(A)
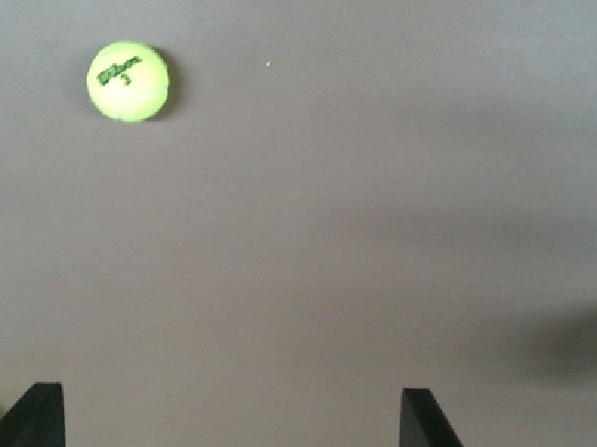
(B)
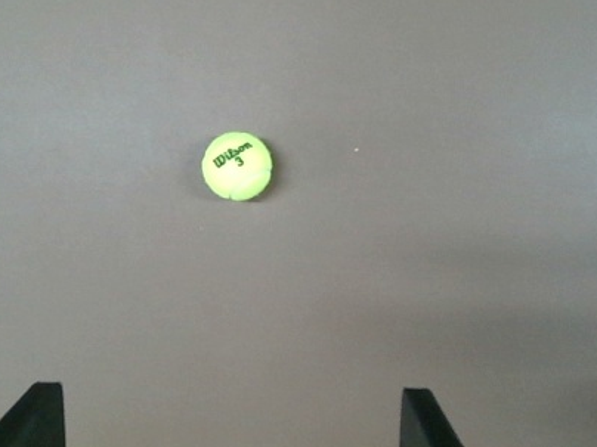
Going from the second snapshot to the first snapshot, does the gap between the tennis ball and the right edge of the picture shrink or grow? Grow
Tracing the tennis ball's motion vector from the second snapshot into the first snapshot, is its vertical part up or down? Up
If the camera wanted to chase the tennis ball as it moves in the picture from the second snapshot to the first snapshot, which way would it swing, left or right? Left
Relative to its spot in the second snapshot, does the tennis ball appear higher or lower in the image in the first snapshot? Higher
